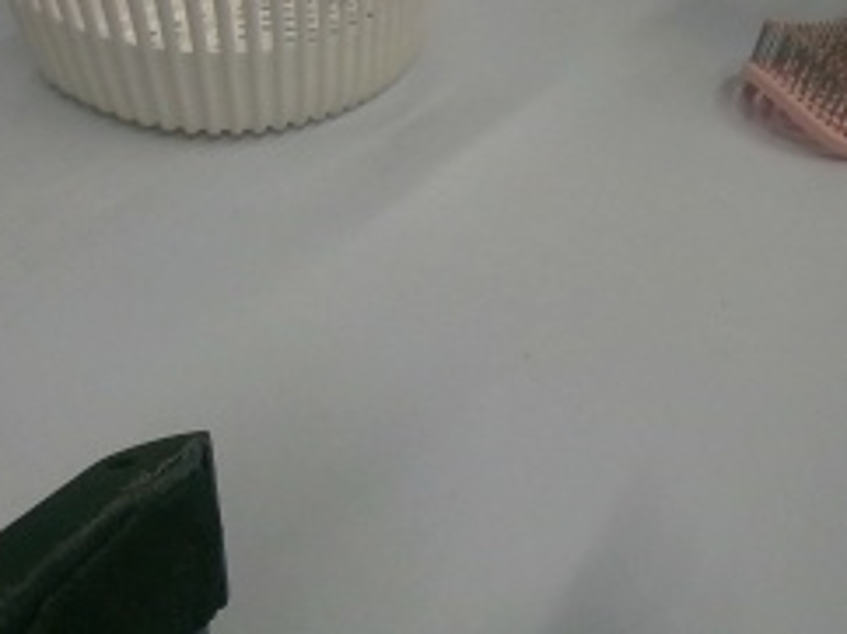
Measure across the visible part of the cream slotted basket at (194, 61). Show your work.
Actual span ≈ 12.4 cm
Opposite edges: (36, 61), (411, 61)
Span in the image = 411 - 36 = 375 px
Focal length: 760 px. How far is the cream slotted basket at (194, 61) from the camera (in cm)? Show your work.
Distance = focal length · actual span / span in the image = 760 · 12.4 / 375 = 25.1 cm
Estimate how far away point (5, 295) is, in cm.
20.2
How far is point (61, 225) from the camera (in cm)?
22.1
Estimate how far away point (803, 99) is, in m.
0.32
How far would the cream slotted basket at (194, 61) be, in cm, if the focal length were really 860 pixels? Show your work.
Distance = focal length · actual span / span in the image = 860 · 12.4 / 375 = 28.4 cm
